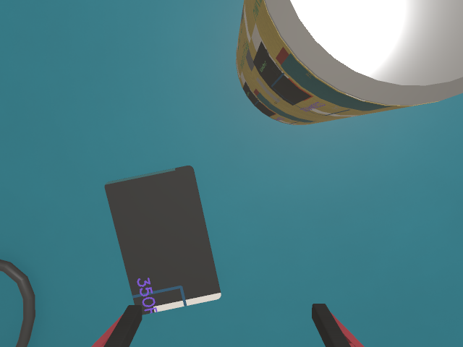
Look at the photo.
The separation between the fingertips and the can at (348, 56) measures 5.0 inches.
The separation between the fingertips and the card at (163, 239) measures 2.4 inches.
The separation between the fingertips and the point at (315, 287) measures 2.8 inches.
